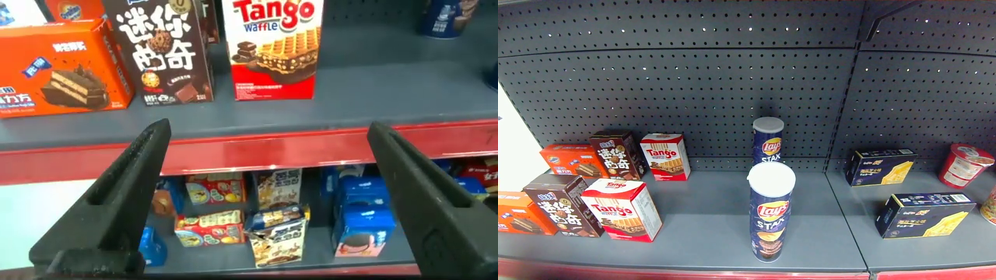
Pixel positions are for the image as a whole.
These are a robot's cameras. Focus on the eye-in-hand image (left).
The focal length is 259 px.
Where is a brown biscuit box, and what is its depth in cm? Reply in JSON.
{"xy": [160, 51], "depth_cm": 27.7}
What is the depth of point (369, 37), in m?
0.452
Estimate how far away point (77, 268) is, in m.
0.061
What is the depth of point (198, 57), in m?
0.285
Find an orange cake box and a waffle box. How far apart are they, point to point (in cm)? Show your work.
Orange cake box: pixel (55, 66), depth ≈ 28.7 cm
Waffle box: pixel (274, 47), depth ≈ 27.8 cm
Difference across the image ≈ 24.6 cm
Depth difference = 28.7 - 27.8 = 0.9 cm
Straight-line distance = sqrt(difference across the image^2 + depth difference^2) = sqrt(24.6^2 + 0.9^2) = 24.6 cm
